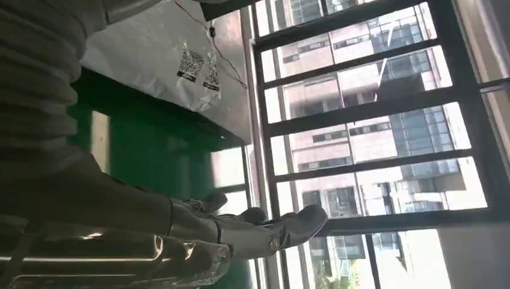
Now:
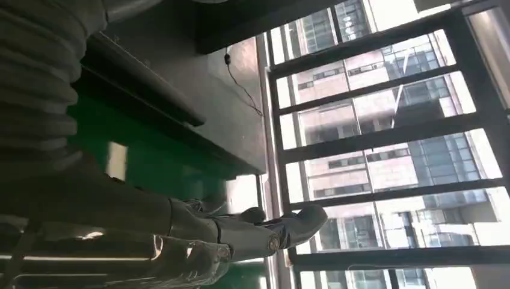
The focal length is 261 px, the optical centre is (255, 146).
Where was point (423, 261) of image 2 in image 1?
[399, 226]
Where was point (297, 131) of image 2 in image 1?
[282, 105]
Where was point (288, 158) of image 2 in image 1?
[273, 132]
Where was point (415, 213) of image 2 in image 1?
[394, 184]
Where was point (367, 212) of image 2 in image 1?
[349, 183]
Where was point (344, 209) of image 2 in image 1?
[327, 181]
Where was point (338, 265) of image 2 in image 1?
[321, 233]
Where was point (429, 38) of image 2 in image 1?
[414, 11]
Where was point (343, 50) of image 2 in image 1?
[329, 23]
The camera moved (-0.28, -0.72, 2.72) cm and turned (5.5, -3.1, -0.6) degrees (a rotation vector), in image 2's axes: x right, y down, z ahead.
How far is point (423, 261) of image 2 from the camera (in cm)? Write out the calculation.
Match in image 1: (399, 226)
Lens distortion: small
Without the rotation = (399, 226) rotated by (-5.5, 3.1, 0.6) degrees = (423, 259)
Parallax in y = 259 - 261 = -2 px, too small to triangulate
Depth by eye ≈ 234.9 cm
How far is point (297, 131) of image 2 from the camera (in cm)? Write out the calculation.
Match in image 1: (282, 105)
Lens distortion: small
Without the rotation = (282, 105) rotated by (-5.5, 3.1, 0.6) degrees = (296, 131)
Parallax in x = 296 - 297 = -1 px, too small to triangulate
Depth by eye ≈ 325.2 cm
